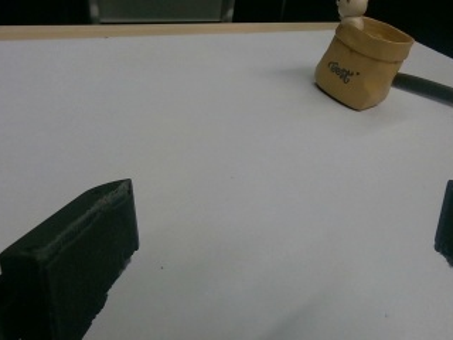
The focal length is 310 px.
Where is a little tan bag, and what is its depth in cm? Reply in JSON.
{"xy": [357, 67], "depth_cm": 31.2}
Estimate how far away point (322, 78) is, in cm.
34.7
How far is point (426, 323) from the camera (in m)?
0.168
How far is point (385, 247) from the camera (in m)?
0.203
